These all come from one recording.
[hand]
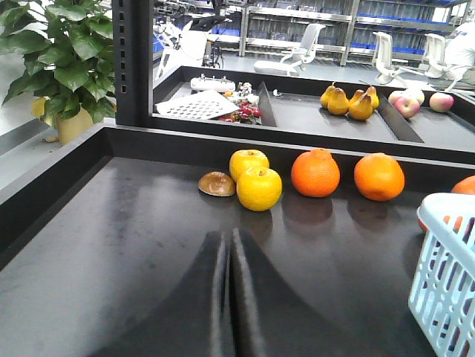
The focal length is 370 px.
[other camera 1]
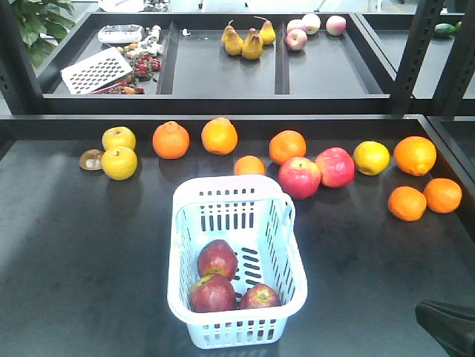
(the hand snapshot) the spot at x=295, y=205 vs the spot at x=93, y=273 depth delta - 8.8 in
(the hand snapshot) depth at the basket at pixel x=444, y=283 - 15.3 in
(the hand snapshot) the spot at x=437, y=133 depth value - 47.2 in
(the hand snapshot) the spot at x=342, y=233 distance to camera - 25.1 in
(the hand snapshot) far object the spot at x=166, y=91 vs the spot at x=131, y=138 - the spot at x=166, y=91
